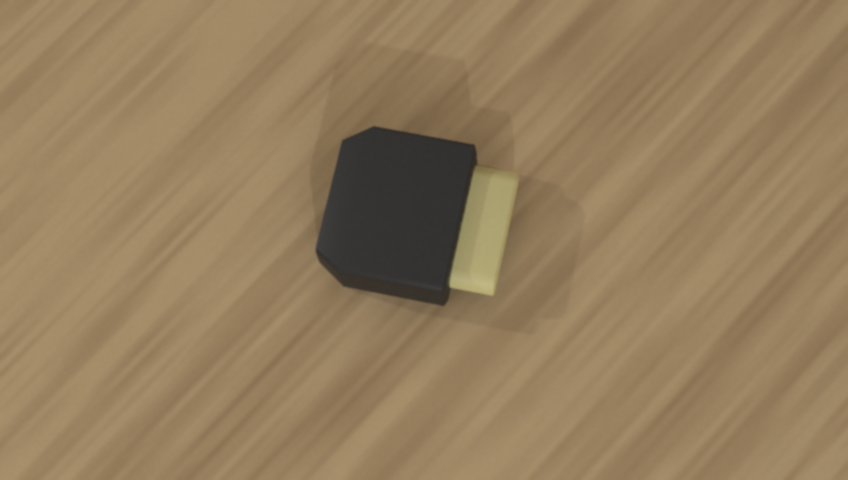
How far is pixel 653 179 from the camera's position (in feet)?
1.285

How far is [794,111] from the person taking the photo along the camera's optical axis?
395 mm

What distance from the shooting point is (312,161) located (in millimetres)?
397

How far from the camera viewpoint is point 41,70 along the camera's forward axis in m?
0.407

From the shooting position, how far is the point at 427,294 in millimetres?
378

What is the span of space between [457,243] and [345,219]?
24 mm

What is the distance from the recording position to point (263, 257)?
391 millimetres

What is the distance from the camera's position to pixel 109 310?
38.9 cm

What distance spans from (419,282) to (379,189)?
0.072 ft

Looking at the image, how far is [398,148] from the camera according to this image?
0.384m

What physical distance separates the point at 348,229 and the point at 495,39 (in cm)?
5.8

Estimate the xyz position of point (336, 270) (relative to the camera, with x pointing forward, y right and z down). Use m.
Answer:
(0.377, -0.018, 0.006)

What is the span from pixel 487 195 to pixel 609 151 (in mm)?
31

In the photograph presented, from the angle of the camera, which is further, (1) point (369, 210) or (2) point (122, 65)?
(2) point (122, 65)

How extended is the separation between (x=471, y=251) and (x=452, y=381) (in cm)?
2.7

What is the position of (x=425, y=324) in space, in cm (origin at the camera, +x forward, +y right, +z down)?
(38.4, 0.0, 1.8)

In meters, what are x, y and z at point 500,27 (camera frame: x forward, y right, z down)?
(0.405, 0.017, -0.047)

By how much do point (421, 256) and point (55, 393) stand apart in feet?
0.270

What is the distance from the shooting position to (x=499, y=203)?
382mm
